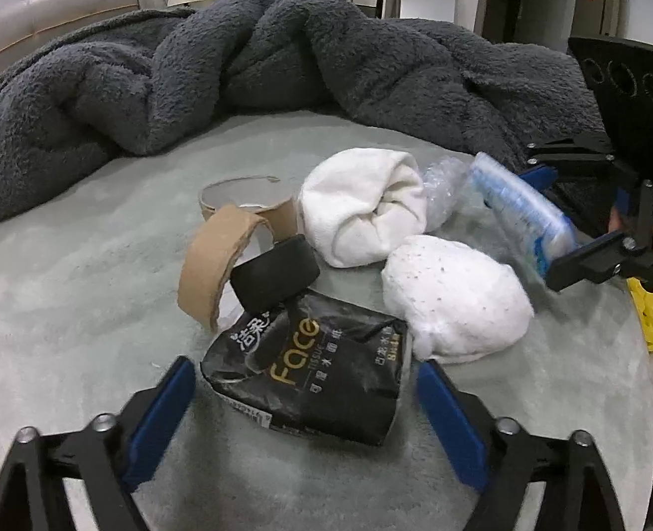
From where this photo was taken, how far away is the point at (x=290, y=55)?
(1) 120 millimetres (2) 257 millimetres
2
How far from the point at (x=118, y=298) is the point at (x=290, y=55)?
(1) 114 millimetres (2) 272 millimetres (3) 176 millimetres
2
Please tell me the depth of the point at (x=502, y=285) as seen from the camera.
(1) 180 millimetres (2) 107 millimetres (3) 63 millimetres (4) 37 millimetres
2
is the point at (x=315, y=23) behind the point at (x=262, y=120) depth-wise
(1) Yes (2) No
2
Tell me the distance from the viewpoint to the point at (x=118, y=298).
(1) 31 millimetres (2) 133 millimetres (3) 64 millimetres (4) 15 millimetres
2
